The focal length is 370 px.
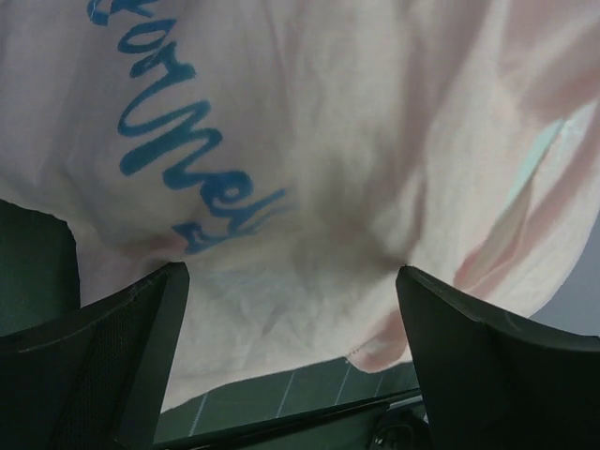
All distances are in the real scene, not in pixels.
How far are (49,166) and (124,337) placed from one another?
6.8 cm

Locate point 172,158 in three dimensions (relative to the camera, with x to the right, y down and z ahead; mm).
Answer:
(-43, -23, 123)

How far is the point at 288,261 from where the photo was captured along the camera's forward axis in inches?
6.21

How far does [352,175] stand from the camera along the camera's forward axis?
0.478 ft

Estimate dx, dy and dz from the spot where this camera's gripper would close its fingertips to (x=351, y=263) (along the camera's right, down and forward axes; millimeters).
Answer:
(25, -2, 12)

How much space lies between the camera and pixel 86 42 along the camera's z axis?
0.115m

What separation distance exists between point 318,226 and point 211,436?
9.87 inches

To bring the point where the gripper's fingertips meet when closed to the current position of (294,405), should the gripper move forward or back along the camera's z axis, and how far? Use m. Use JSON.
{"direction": "forward", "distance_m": 0.239}

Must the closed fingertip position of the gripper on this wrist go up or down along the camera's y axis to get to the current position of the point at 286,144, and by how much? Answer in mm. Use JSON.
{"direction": "up", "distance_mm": 48}

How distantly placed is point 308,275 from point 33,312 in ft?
0.496

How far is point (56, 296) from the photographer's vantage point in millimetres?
199

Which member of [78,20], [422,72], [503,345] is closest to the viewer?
[503,345]

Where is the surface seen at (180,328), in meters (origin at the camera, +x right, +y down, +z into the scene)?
(-0.046, 0.038, 0.139)

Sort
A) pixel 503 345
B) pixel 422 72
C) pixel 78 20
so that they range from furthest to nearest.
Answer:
pixel 422 72
pixel 78 20
pixel 503 345

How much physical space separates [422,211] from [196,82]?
0.331ft

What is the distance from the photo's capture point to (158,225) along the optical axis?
5.22 inches

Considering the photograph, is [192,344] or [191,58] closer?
[191,58]

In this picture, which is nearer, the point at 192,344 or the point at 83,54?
the point at 83,54

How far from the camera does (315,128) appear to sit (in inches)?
5.23

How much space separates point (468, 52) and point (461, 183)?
5.3 centimetres

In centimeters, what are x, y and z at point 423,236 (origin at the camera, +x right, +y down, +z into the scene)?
(5.3, 0.4, 16.1)

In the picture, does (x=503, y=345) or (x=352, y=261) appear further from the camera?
(x=352, y=261)

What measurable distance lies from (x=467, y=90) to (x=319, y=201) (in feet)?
0.253

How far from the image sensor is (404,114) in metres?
0.147

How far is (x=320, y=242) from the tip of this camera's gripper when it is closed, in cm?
1.8

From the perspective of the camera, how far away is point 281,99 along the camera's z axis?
12.6 centimetres

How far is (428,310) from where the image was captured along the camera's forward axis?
0.370 ft
